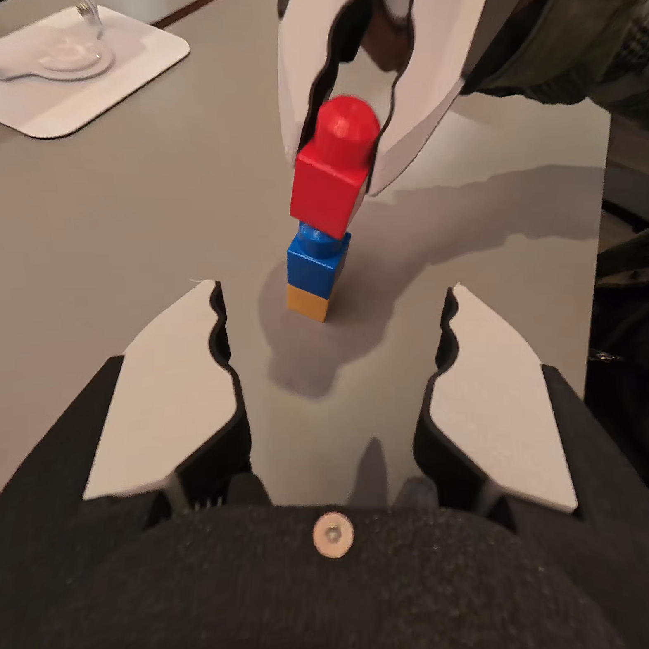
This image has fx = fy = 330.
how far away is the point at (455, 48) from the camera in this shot 12.2 cm
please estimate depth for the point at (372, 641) 4.2 cm
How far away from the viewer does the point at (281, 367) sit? 24.6 cm
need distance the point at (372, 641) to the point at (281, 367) 20.7 cm
